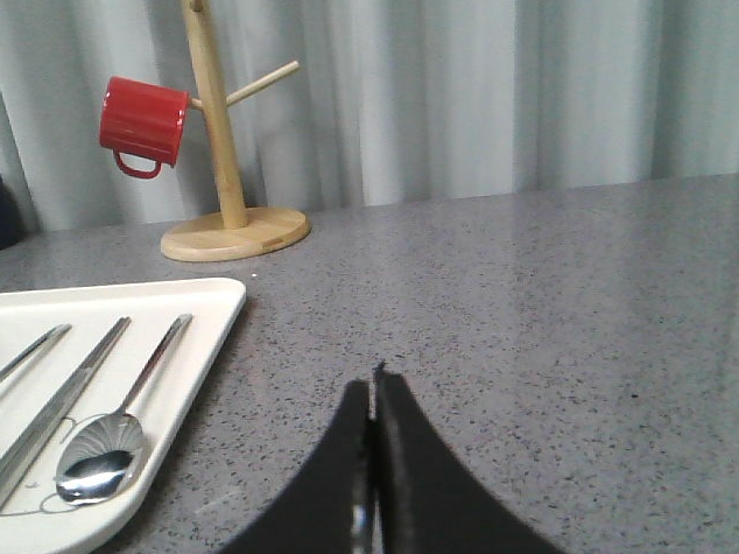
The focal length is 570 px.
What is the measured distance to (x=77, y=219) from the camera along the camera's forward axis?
0.691m

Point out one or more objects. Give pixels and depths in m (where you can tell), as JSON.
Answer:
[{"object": "tray", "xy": [194, 358]}, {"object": "spoon", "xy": [113, 436], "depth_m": 0.270}]

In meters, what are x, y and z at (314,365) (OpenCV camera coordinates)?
(-0.033, 0.052, 0.340)

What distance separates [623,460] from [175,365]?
0.819 ft

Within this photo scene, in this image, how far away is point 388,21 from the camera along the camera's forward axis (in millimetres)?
582

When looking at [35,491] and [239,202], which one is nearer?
[35,491]

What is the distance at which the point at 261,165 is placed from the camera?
2.150 ft

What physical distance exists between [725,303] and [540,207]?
0.254 meters

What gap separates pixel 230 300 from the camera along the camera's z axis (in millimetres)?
431

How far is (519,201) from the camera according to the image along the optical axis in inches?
24.89

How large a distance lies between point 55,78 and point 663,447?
67.2cm

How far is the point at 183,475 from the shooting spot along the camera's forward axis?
0.856ft

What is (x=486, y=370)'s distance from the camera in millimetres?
320

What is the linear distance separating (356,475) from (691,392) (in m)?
0.264

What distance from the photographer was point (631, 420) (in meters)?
0.271

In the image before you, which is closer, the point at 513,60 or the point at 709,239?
the point at 709,239

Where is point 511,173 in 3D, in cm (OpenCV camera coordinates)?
(16.1, -11.8, 65.4)

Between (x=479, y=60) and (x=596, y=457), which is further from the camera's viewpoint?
(x=479, y=60)
